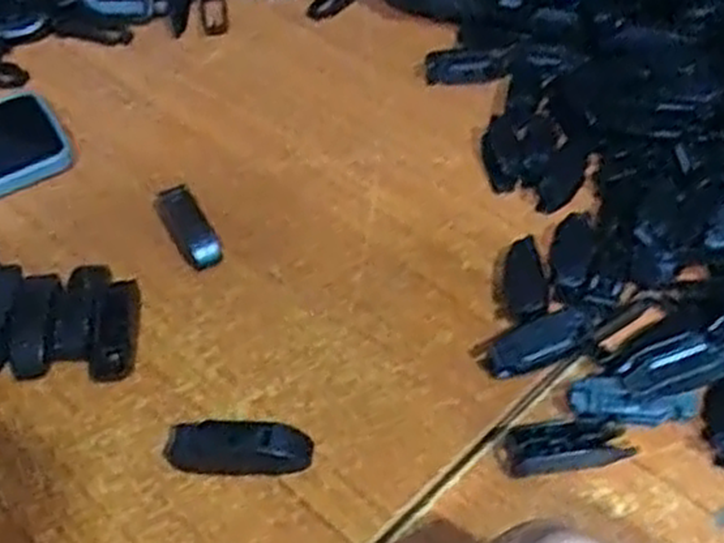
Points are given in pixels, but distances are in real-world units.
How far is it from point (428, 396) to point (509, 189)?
14.0cm

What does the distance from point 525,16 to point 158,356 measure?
0.989ft

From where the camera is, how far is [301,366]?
0.405m

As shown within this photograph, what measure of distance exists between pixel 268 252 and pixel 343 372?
87 mm

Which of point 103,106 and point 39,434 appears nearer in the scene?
point 39,434

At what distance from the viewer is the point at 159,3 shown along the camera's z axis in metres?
0.625

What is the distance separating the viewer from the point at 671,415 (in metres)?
0.366

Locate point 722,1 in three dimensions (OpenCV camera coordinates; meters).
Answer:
(0.196, -0.147, 0.487)

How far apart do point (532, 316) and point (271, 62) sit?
0.869 ft

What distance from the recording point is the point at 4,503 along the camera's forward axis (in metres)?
0.365

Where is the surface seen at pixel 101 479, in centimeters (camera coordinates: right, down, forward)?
(-10.7, 8.5, 37.0)

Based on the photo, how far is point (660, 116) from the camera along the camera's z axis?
459 millimetres

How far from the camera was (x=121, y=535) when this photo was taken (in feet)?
1.155

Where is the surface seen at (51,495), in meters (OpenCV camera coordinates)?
(-0.126, 0.091, 0.366)

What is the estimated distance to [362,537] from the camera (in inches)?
13.63

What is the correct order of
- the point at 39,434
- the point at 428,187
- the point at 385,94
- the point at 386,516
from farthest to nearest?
the point at 385,94 > the point at 428,187 > the point at 39,434 > the point at 386,516

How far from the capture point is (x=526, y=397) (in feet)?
1.265

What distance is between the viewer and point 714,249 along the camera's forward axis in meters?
0.398

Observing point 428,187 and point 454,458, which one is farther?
point 428,187

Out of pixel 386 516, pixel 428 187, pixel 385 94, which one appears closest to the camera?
pixel 386 516

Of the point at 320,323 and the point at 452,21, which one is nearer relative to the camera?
the point at 320,323

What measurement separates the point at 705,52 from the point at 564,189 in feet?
0.345

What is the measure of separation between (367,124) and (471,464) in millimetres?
231
